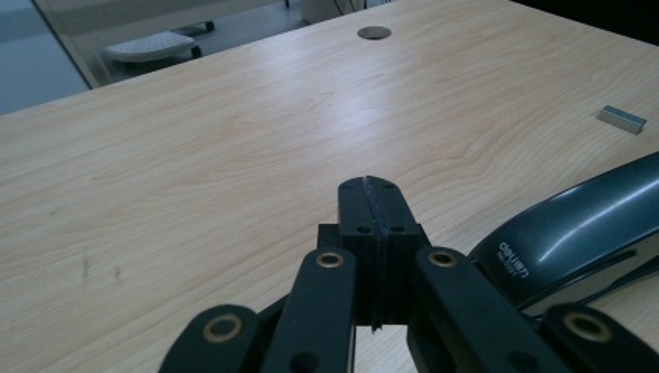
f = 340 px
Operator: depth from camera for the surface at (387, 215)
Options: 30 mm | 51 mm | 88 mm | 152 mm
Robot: 88 mm
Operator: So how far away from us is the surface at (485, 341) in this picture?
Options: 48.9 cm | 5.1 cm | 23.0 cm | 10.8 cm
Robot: 5.1 cm
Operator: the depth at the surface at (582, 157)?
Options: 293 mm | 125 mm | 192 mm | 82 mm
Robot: 293 mm
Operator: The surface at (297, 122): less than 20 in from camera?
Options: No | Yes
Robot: Yes
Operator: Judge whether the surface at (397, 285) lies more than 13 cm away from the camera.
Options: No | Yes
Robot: No
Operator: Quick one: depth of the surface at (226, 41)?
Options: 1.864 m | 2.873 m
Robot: 1.864 m
